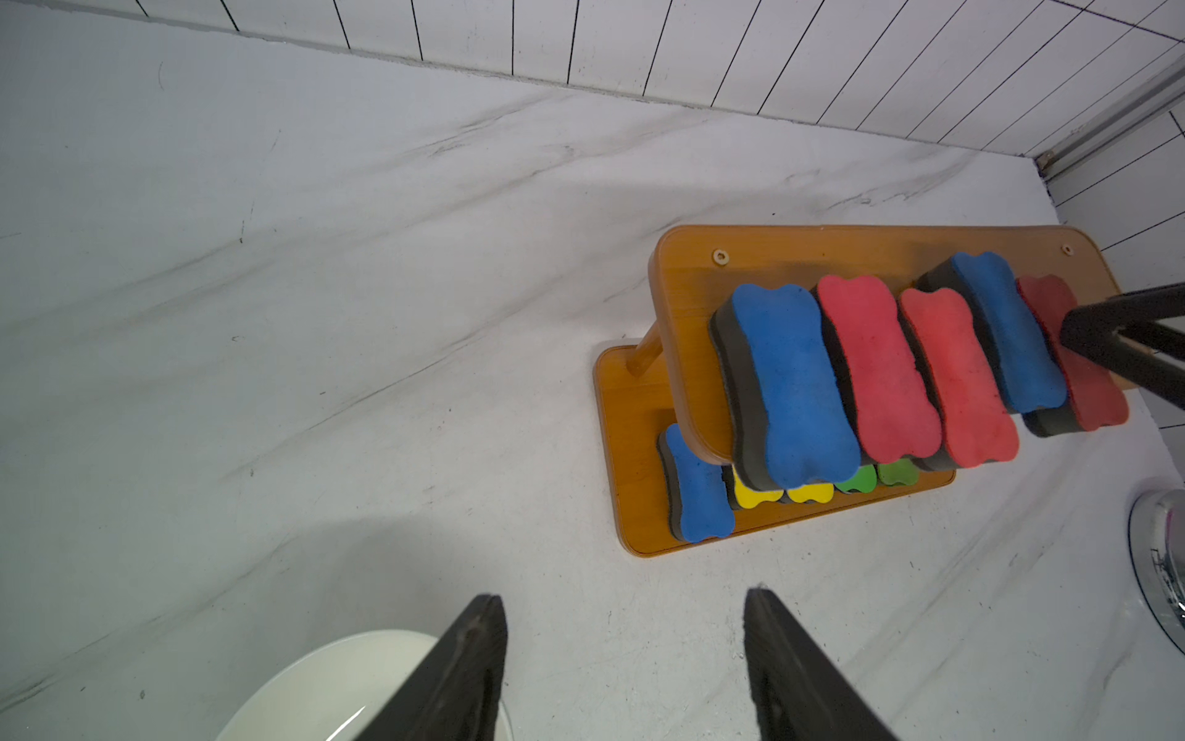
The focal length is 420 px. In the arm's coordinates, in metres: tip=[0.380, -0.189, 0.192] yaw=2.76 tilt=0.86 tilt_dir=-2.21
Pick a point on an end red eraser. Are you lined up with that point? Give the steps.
End red eraser: at (1090, 397)
Spot straight below the gripper: (534, 563)
Error right in the image ~ 0.212 m
Error up in the image ~ 0.065 m
Image right, in the arm's axes = (cos(yaw), sin(yaw)) = (cos(2.76), sin(2.76)) = (-0.928, 0.372)
Image up, in the arm's axes = (-sin(yaw), cos(yaw)) = (-0.372, -0.928)
Move = error right * image right + error up * image up = 0.212 * (-0.928, 0.372) + 0.065 * (-0.372, -0.928) = (-0.221, 0.019) m
Target = tip + move = (0.380, -0.189) + (-0.221, 0.019) = (0.159, -0.170) m
Length of the move = sqrt((-0.221)**2 + 0.019**2) = 0.222 m
Lined up (within 0.02 m)? 0.222 >= 0.02, so no
